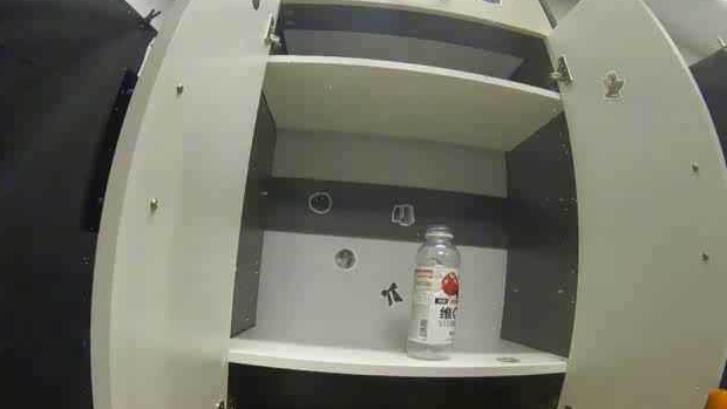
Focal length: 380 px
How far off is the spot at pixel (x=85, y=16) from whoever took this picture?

696 mm

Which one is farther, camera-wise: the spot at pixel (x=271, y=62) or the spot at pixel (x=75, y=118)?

the spot at pixel (x=75, y=118)

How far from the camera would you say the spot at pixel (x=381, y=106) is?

608 mm

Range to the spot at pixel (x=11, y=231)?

537 mm

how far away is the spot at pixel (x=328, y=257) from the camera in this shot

663 mm

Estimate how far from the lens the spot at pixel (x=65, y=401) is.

599 mm

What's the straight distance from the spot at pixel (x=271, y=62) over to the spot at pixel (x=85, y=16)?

750 mm

